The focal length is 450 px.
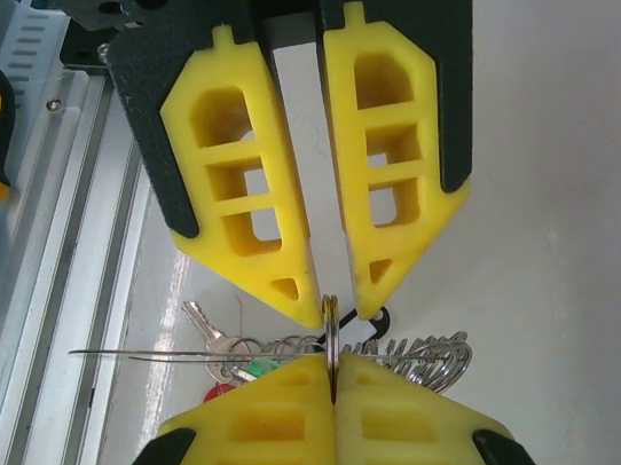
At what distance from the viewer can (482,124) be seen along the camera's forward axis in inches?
11.76

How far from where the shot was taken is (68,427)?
0.825 ft

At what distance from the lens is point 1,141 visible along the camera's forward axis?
0.29 meters

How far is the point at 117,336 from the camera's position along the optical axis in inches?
10.45

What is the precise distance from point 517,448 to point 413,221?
0.148 feet

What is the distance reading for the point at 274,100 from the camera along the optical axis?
8.2 cm

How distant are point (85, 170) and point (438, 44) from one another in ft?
0.91

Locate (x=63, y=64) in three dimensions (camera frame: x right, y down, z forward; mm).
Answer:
(-172, -117, 315)

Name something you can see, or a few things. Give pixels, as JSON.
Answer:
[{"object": "small split ring", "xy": [331, 339]}]

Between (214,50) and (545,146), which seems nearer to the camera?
(214,50)

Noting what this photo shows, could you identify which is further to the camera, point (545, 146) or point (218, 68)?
point (545, 146)

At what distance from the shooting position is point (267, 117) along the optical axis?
83 millimetres

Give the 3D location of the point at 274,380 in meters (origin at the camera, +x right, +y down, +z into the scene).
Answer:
(-0.006, 0.026, 0.080)

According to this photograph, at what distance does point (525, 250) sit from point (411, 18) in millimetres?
232

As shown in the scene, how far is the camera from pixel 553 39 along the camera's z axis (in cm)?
31.8

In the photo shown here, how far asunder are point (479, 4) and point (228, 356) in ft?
1.01

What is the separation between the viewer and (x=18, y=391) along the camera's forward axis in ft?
0.84

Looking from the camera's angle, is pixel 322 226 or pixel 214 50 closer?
pixel 214 50
